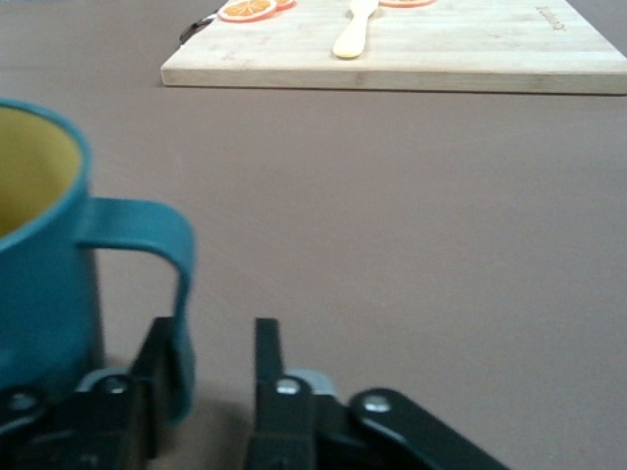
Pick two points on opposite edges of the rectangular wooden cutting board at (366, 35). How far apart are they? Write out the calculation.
Actual size ≈ 32.3 cm
Edge pixels: (200, 32), (606, 40)
Size in pixels = √((606 − 200)² + (40 − 32)²) = 406 px
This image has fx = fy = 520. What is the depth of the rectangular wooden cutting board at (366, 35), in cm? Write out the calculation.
Distance from the camera = focal length × actual size ÷ size in pixels = 520 × 32.3 ÷ 406 = 41.4 cm
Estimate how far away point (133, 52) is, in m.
0.496
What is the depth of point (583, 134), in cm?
29.5
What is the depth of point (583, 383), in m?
0.165
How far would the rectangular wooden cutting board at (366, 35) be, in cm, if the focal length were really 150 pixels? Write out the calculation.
Distance from the camera = focal length × actual size ÷ size in pixels = 150 × 32.3 ÷ 406 = 11.9 cm
